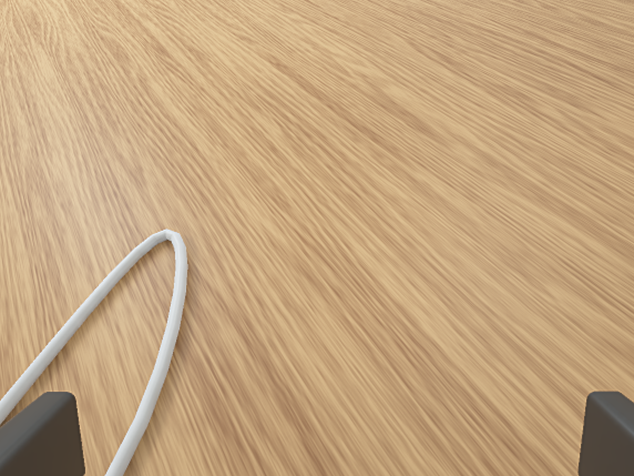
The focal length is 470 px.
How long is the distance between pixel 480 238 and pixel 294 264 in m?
0.082

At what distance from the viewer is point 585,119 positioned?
0.264m

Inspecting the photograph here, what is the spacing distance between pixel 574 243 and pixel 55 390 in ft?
0.697

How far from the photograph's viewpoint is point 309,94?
305 millimetres

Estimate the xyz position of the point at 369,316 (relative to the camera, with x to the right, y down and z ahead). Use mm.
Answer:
(20, 30, 179)

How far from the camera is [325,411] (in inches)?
6.04

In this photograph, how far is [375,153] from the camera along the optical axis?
0.254 metres

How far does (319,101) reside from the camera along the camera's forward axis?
0.298 meters

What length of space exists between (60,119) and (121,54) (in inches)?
3.74

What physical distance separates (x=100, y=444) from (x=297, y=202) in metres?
0.131

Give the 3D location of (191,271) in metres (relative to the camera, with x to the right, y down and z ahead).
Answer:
(-0.055, 0.014, 0.202)

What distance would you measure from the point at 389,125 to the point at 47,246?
0.191 meters

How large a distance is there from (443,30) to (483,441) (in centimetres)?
31.5

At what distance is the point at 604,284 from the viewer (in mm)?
182

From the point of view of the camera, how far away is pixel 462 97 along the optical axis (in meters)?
0.290

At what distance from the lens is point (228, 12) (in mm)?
419

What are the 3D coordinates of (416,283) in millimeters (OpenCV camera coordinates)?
(40, 18, 189)

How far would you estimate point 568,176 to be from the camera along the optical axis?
22.9cm
